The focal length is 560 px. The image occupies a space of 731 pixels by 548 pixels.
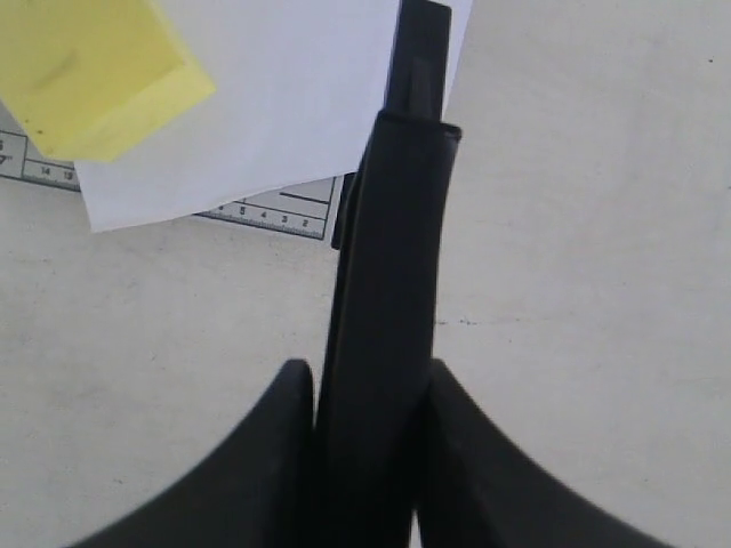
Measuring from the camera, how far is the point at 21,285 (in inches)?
11.99

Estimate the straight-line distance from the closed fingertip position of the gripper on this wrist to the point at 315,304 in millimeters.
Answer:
195

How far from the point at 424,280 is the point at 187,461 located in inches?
10.74

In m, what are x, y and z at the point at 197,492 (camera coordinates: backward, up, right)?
(-0.070, -0.030, -0.020)

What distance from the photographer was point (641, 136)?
30.9 centimetres

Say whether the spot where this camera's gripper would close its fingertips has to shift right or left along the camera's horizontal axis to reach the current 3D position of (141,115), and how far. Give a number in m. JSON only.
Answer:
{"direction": "left", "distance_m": 0.087}

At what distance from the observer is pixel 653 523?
340 millimetres

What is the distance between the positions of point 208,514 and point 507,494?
3.6cm

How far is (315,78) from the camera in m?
0.26

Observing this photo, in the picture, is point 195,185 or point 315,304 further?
point 315,304

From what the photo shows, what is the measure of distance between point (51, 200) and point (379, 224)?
0.26 metres

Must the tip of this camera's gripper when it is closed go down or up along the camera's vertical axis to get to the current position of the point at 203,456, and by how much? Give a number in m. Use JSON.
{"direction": "down", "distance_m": 0.085}

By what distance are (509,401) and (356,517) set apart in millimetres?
254

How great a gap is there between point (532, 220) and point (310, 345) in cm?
14.2

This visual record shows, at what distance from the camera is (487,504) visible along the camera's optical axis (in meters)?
0.07

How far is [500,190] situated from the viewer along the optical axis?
0.31m

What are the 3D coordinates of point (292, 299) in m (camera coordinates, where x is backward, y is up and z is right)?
(-0.312, -0.027, -0.039)

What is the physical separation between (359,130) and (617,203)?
15.4 cm

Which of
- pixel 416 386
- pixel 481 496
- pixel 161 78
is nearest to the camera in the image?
pixel 481 496

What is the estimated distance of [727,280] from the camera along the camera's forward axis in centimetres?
32.2

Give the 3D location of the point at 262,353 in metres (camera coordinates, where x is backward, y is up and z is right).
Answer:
(-0.315, -0.058, -0.057)

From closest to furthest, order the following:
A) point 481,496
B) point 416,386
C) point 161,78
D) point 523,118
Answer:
point 481,496 → point 416,386 → point 161,78 → point 523,118

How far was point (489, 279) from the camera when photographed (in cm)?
31.6

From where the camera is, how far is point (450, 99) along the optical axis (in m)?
0.30

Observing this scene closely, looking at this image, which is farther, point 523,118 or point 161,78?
point 523,118

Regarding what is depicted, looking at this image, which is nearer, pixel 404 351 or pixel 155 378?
pixel 404 351

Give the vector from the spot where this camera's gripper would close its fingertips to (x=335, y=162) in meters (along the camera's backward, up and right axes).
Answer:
(-0.144, 0.073, -0.013)
